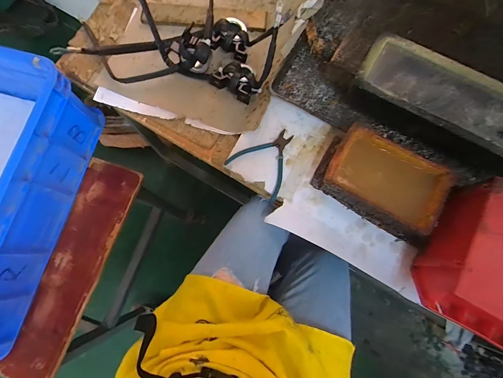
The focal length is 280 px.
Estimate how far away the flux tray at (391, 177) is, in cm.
51.7
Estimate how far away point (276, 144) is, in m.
0.56
